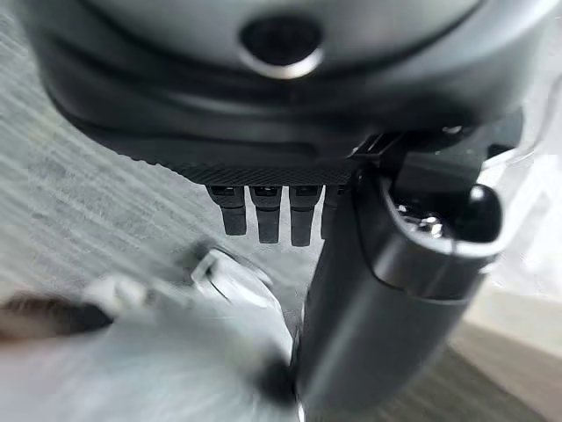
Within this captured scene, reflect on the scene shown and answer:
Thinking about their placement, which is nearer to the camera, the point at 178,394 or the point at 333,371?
the point at 333,371

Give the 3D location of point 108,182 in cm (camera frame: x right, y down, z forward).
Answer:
(-37.3, -7.8, 53.7)

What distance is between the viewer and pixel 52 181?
51.6 cm

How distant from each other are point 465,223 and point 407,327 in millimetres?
27

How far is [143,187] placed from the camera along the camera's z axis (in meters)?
0.551

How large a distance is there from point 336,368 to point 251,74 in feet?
0.244

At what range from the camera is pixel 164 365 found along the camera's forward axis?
12.2 centimetres

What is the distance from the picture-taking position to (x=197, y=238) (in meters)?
0.583

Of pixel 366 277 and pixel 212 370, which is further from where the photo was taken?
pixel 212 370

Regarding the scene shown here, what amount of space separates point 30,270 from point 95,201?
0.603 feet

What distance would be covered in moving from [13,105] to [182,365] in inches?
26.14

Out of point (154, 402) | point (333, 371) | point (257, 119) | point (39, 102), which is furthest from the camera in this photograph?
point (39, 102)

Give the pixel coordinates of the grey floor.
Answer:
(80, 221)

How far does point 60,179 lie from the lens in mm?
519

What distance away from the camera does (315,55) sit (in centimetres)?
4.3

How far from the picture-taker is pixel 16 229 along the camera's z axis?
51.0cm

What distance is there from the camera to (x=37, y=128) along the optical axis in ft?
1.649

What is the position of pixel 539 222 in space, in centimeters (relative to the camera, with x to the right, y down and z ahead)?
(70.1, 0.4, 75.9)
